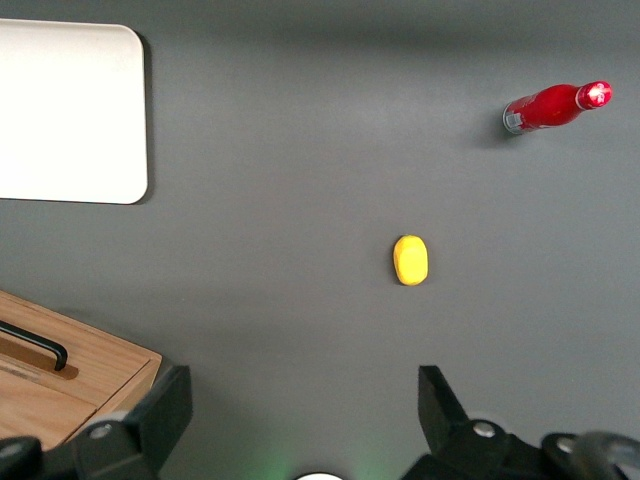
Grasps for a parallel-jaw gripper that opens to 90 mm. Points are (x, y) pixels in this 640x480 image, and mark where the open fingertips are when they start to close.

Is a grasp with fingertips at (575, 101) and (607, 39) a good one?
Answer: No

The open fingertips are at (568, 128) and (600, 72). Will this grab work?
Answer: Yes

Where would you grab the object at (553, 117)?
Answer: [[573, 79], [580, 121]]

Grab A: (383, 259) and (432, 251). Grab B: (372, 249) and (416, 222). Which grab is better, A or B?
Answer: A

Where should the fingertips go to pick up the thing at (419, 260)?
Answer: [[386, 259], [430, 256]]

